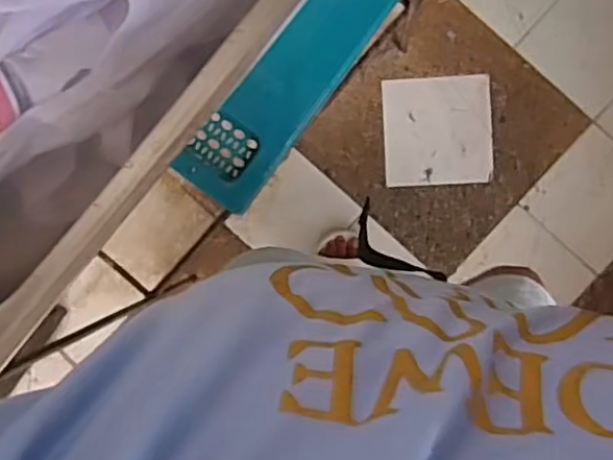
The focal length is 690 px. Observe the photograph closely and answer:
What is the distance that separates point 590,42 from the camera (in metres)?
1.247

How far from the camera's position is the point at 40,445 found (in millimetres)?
176

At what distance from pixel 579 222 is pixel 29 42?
102.3 cm

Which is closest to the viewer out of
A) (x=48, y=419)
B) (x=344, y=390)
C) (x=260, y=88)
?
(x=48, y=419)

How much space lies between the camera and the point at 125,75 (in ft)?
1.687

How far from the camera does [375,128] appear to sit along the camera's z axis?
1272mm

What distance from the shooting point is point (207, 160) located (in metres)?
1.017

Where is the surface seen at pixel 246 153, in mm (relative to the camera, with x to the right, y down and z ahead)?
(-89, -113, 1020)

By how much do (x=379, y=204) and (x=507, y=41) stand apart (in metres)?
0.375

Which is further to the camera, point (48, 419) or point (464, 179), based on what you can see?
point (464, 179)

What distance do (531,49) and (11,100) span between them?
100.4 cm

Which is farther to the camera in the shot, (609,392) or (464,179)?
(464,179)

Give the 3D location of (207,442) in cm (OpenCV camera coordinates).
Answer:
(-2.7, 5.9, 19.1)

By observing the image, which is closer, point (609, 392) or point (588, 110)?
point (609, 392)

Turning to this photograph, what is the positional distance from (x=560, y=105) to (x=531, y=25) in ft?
0.512

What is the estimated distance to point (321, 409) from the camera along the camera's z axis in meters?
0.209

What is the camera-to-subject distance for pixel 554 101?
4.091 ft

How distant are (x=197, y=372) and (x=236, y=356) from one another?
1.5cm

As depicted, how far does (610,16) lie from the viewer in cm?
123.5

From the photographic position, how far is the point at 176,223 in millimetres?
1290

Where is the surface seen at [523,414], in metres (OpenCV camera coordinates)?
(0.070, 0.059, 0.222)

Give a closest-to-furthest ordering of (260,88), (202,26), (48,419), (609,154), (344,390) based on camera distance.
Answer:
(48,419) → (344,390) → (202,26) → (260,88) → (609,154)

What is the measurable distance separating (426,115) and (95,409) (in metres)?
1.131
